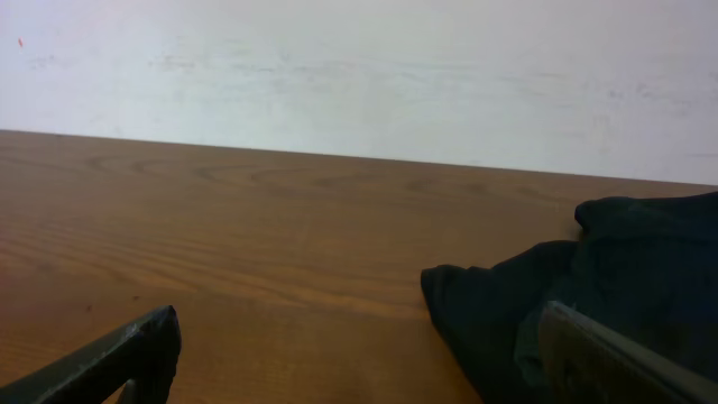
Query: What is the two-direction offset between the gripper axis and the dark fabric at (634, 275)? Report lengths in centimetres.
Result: 23.0 centimetres to the right, 11.0 centimetres down.
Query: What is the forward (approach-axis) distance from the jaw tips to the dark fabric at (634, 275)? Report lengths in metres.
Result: 0.177 metres.
